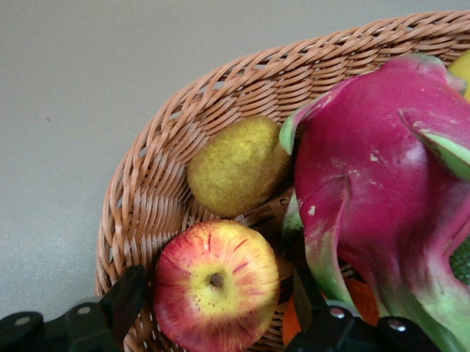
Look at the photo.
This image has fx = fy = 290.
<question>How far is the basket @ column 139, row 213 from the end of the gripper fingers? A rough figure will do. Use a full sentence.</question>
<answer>The straight-line distance between the gripper tips and the basket @ column 139, row 213 is 6 cm.</answer>
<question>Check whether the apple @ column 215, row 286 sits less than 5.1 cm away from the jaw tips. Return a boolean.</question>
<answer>True</answer>
